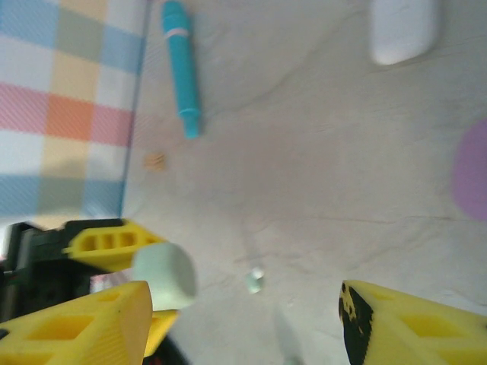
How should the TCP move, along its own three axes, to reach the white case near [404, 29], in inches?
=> 4.4 right / 3.1 up / 6.5 forward
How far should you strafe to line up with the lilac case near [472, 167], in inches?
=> 5.7 right
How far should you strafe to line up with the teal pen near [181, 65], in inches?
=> 3.6 left
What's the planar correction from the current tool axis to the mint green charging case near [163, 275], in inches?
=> 1.8 left / 2.1 down
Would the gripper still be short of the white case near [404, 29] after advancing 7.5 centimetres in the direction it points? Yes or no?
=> Yes.
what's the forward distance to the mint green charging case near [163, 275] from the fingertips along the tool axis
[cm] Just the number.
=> 6.5
